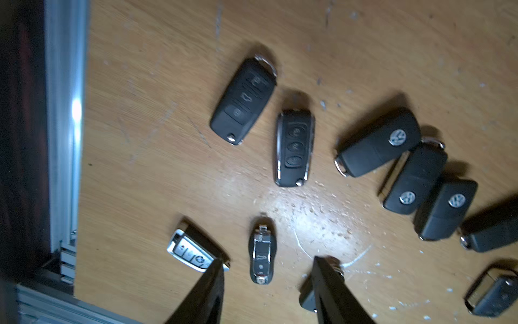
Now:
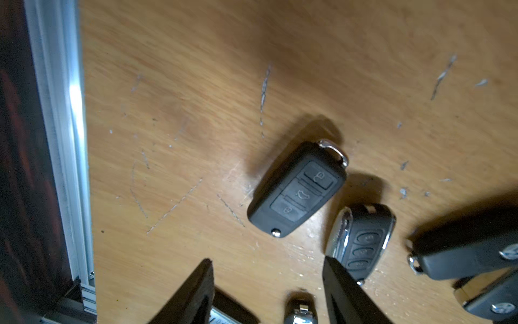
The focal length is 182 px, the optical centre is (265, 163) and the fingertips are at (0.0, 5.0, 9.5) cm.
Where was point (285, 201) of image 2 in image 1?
[235, 104]
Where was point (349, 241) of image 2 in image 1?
[283, 134]
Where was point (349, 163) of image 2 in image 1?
[281, 79]
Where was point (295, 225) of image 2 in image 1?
[245, 129]
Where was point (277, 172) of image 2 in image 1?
[229, 85]
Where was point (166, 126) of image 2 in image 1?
[149, 56]
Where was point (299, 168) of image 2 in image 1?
[241, 74]
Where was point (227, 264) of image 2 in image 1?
[198, 191]
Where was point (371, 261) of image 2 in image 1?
[303, 158]
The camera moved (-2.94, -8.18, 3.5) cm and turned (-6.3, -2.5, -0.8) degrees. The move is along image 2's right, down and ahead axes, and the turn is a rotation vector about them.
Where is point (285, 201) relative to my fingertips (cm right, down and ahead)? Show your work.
In image 1: (235, 104)
Lens distortion: small
Without the rotation = (235, 104) rotated by (6.3, 2.5, 0.8) degrees = (243, 81)
Shift in y = 81 - 201 = -120 px
Pixels from centre = 81 - 163 = -82 px
Depth = (focal length * move down - pixels from centre * move ahead) / shift = (182 * (-8.18) - (-82) * 3.5) / (-120) = (-1488.76 - (-287)) / (-120) = -1201.76 / (-120) = 10.0 cm
Right of the camera = (x - centre x) * depth / focal length = (285 - 265) * 10.0 / 182 = 1.1 cm
Down from the camera = (y - centre y) * depth / focal length = (201 - 163) * 10.0 / 182 = 2.1 cm
From the fingertips = (right, down, depth) - fingertips = (1.1, 2.1, 10.0) - (0.0, 5.0, 9.5) = (1.1, -2.9, 0.5) cm
Would the fingertips close on that exact spot? no
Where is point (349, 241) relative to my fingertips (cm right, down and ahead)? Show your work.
In image 1: (283, 134)
Lens distortion: small
Without the rotation = (283, 134) rotated by (6.3, 2.5, 0.8) degrees = (292, 113)
Shift in y = 113 - 241 = -128 px
Pixels from centre = 113 - 163 = -50 px
Depth = (focal length * move down - pixels from centre * move ahead) / shift = (182 * (-8.18) - (-50) * 3.5) / (-128) = (-1488.76 - (-175)) / (-128) = -1313.76 / (-128) = 10.3 cm
Right of the camera: about 4.7 cm
Down from the camera: about 4.1 cm
From the fingertips = (right, down, depth) - fingertips = (4.7, 4.1, 10.3) - (0.0, 5.0, 9.5) = (4.7, -0.9, 0.8) cm
Would the fingertips close on that exact spot? maybe
